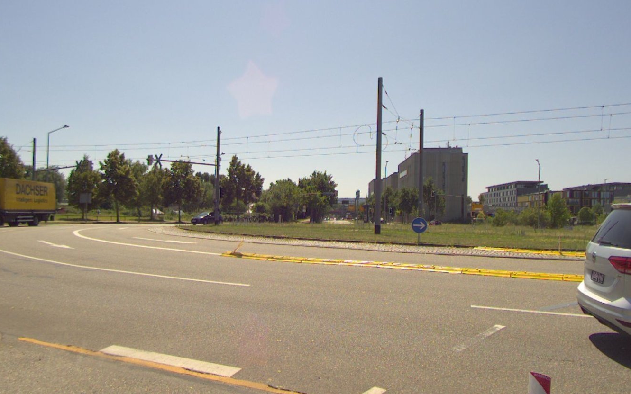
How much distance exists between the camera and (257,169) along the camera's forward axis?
243 feet

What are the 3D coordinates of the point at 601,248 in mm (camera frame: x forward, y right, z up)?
(4969, 2838, -502)

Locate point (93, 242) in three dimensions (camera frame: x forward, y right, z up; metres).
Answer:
(16.14, -8.02, -1.56)

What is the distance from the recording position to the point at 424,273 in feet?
34.4

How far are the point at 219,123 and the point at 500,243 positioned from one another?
30.3 m

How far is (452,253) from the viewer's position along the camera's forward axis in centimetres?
1484

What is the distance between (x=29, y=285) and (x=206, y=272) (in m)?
3.31

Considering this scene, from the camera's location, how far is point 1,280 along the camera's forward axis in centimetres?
822

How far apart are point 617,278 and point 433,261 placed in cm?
708

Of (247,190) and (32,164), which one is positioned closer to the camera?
(32,164)

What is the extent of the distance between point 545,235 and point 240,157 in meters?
69.6

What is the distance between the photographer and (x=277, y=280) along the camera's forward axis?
8915 mm

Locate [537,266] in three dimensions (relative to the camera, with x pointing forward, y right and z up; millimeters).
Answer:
(5202, 2335, -713)

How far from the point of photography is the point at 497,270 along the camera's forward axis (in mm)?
10982

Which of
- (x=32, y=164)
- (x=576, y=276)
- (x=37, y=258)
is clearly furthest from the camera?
(x=32, y=164)

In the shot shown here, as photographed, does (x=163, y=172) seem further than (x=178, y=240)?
Yes

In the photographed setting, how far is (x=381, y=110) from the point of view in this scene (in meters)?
27.5

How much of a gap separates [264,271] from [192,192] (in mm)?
59602

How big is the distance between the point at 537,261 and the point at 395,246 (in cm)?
1132

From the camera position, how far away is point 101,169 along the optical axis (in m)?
58.9

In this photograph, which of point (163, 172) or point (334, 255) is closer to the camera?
point (334, 255)

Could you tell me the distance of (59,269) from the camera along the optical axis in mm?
9758

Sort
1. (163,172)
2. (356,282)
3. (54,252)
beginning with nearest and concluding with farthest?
1. (356,282)
2. (54,252)
3. (163,172)
